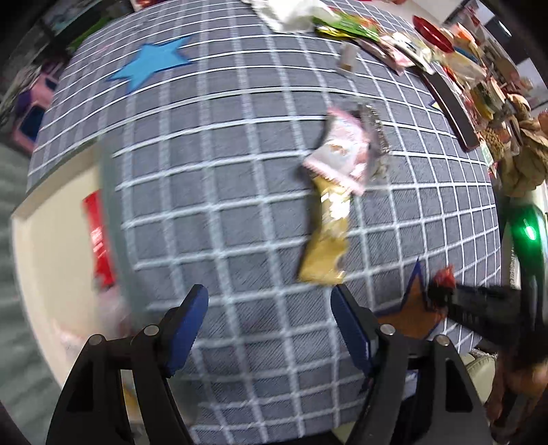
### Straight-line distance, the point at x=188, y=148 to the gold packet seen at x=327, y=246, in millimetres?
approx 147 mm

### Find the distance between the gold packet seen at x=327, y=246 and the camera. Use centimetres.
Maybe 16.7 cm.

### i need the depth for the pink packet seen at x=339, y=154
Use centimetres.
About 17.0 cm from the camera.

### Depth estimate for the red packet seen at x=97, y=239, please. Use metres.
Depth: 0.152 m.

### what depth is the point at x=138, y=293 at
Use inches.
Roughly 6.0 in.

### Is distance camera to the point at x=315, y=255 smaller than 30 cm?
yes

